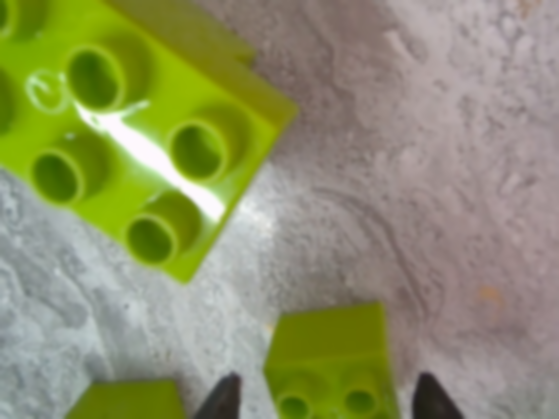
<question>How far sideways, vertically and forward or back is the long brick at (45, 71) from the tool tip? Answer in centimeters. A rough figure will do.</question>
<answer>4 centimetres left, then 8 centimetres up, then 1 centimetre back</answer>
